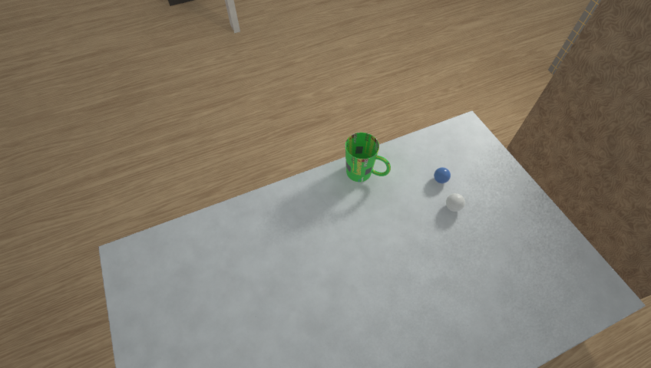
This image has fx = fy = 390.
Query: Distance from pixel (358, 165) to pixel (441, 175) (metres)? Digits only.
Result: 0.208
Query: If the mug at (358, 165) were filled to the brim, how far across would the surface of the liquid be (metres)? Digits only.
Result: 0.077
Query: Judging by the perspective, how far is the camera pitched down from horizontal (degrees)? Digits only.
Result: 57
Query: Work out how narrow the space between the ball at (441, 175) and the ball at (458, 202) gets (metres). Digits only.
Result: 0.039
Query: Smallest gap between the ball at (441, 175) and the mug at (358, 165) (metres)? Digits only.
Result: 0.118
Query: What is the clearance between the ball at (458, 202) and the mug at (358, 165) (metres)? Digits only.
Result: 0.147
